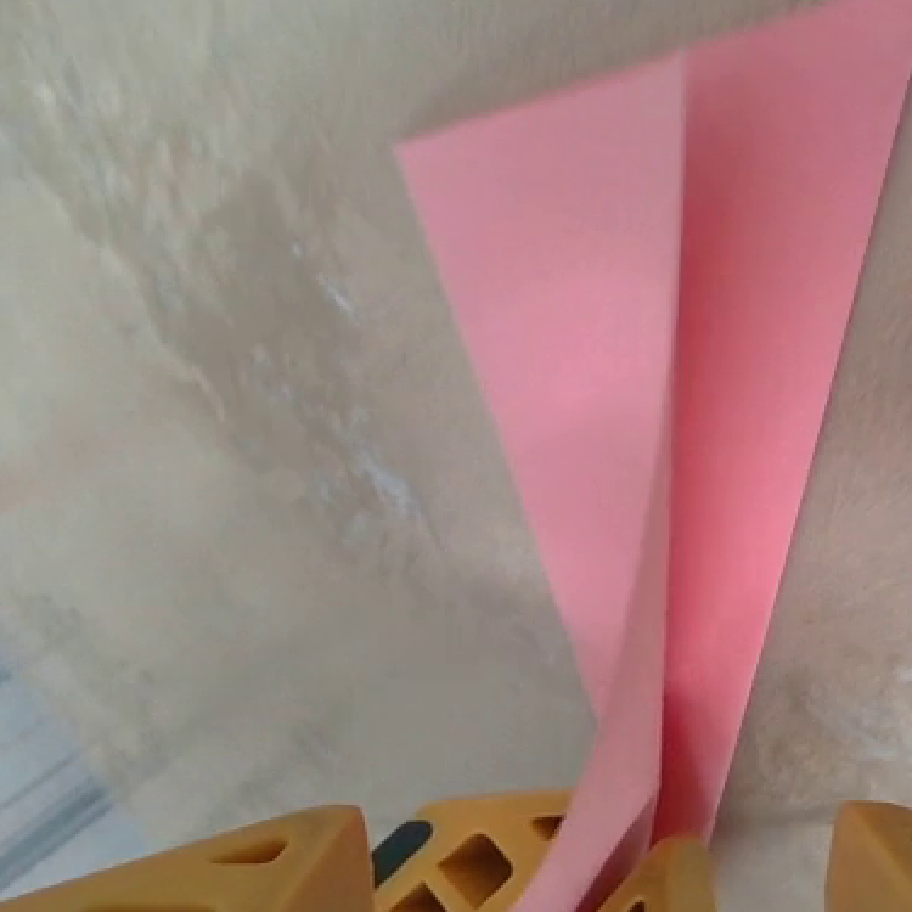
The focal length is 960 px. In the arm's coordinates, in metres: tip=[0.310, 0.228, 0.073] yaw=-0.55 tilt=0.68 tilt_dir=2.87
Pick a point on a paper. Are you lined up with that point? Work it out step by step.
Paper: at (652, 229)
Where the gripper would land if lowered vertically: (878, 534)
Gap right in the picture ≈ -0.038 m
Gap up in the picture ≈ 0.035 m
Picture right, in the arm's axes = (cos(yaw), sin(yaw)) = (cos(-0.55), sin(-0.55)) = (0.853, -0.523)
Picture up, in the arm's axes = (-sin(yaw), cos(yaw)) = (0.523, 0.853)
Move = gap right · picture right + gap up · picture up = -0.038 · (0.853, -0.523) + 0.035 · (0.523, 0.853) = (-0.014, 0.050) m
New position = tip + move = (0.310, 0.228) + (-0.014, 0.050) = (0.296, 0.278) m
Length of the move = √((-0.014)² + 0.050²) = 0.052 m
Lined up (within 0.02 m)? 0.052 ≥ 0.02, so no
